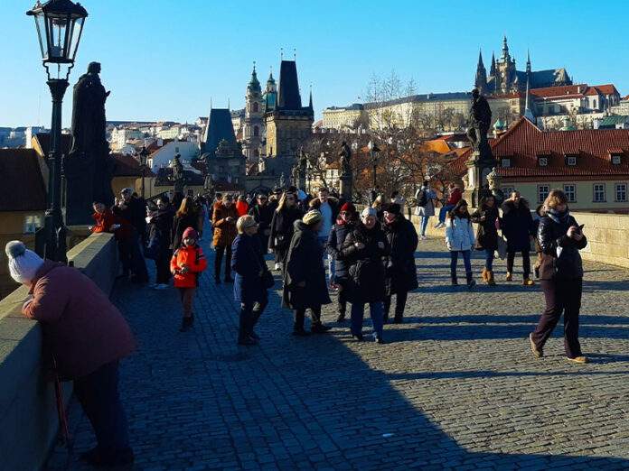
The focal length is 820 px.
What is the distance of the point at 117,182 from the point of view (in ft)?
147

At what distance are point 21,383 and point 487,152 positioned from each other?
19.4 metres

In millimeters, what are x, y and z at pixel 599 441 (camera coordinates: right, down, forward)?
(1933, 1400, 5539)

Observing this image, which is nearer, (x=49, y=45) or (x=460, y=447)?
(x=460, y=447)

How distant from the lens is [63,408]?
563cm

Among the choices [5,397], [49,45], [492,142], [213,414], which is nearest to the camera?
[5,397]

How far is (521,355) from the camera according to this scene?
8.30m

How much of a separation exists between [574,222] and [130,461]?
4.87 meters

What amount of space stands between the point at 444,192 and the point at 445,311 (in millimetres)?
35256

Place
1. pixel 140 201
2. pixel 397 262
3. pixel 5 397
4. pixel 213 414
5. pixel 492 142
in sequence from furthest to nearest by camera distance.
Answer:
pixel 492 142, pixel 140 201, pixel 397 262, pixel 213 414, pixel 5 397

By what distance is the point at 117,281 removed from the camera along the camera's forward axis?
1516 cm

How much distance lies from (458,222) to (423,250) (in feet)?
24.0

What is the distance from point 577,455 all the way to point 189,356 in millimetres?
4596

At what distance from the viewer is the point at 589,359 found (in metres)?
8.02

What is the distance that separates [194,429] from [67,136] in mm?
22417

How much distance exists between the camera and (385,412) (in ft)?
21.0

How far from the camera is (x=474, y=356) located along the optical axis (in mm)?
8328

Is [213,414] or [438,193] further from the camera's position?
[438,193]

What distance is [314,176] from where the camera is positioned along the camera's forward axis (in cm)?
6656

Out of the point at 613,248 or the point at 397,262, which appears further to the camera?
the point at 613,248

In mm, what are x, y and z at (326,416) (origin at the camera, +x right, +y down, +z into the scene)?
(95, 1410, 6359)

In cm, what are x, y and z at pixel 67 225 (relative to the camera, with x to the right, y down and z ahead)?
(-471, -20, 1556)

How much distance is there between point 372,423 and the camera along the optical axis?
6.14 m
